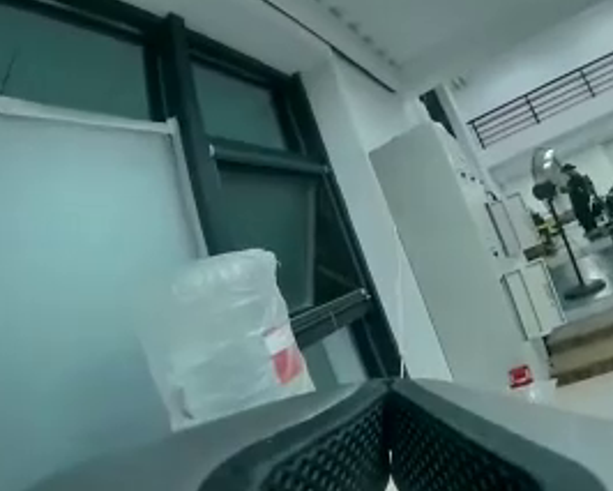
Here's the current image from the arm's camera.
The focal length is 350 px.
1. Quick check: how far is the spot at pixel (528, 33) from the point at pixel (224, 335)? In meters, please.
Straight line: 3.32 m.
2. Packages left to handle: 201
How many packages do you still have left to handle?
There are 201 packages left to handle.
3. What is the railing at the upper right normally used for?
It keeps people from falling off a raised level.
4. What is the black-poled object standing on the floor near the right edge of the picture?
A standing pedestal fan
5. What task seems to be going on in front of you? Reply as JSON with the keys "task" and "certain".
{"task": "possibly handling a translucent white plastic package near the gripper", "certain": false}
